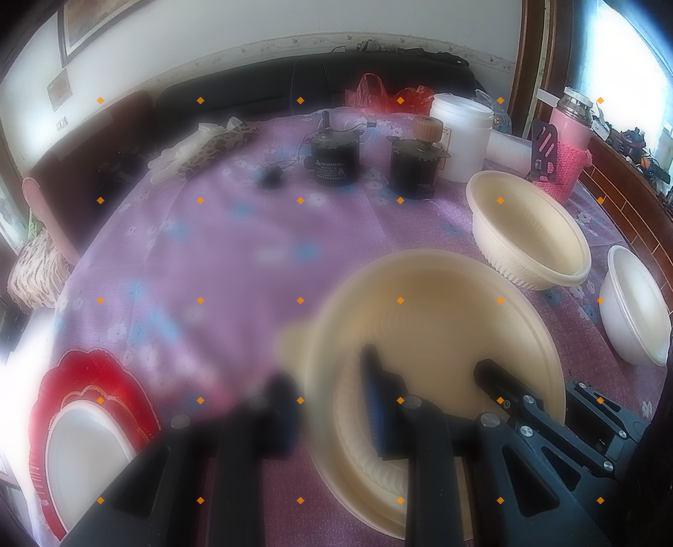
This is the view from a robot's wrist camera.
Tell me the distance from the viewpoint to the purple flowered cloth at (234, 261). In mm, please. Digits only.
232

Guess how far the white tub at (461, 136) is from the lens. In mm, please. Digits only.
260

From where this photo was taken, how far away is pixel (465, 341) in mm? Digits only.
148

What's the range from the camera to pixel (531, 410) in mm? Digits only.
80

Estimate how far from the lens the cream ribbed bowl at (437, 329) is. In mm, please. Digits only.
149

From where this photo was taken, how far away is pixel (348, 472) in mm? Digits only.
79

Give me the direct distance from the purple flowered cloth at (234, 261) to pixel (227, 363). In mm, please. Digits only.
100

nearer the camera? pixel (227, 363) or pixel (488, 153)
pixel (227, 363)

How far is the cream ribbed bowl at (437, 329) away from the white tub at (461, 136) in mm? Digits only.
247

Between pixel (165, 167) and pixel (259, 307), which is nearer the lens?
pixel (259, 307)

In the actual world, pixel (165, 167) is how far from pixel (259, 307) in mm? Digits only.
379

